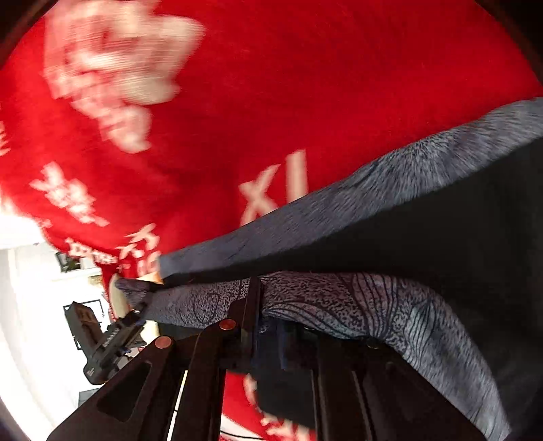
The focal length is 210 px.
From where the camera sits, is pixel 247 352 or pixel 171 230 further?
pixel 171 230

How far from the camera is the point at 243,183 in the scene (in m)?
0.237

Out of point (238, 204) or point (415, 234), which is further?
point (238, 204)

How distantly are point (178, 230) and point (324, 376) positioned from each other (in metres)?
0.358

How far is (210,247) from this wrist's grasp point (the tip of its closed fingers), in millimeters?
137

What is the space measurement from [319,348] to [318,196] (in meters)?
0.099

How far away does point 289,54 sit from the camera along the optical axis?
89mm

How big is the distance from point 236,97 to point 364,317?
5.93 inches

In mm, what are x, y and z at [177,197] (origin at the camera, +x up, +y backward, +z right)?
(49, -291, -133)

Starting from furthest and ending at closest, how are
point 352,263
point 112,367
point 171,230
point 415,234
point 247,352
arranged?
1. point 171,230
2. point 112,367
3. point 352,263
4. point 415,234
5. point 247,352

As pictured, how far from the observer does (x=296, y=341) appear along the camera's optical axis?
7.9cm

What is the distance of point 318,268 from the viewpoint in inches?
5.48

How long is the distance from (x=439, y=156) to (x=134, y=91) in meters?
0.187

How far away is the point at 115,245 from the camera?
23.04 inches

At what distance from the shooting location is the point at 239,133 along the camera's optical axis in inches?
6.60

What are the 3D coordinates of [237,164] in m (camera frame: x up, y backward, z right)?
(0.073, -0.224, -0.032)

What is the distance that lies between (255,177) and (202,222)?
0.415ft

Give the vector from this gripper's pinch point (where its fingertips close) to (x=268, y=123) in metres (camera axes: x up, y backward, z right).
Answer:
(0.126, -0.029, 0.001)

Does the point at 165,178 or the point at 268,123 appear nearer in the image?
the point at 268,123

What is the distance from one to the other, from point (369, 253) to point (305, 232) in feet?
0.164

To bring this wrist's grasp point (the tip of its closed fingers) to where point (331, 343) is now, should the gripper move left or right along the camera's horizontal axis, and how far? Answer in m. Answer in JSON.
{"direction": "right", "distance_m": 0.024}

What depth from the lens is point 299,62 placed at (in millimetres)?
95

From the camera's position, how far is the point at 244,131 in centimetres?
16.6

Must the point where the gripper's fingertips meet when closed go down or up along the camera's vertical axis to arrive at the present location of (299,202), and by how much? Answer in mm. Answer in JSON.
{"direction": "up", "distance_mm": 58}

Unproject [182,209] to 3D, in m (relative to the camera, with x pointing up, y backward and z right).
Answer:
(0.036, -0.332, -0.142)

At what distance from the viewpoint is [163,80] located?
3.74 inches

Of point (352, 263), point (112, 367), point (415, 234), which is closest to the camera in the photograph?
point (415, 234)
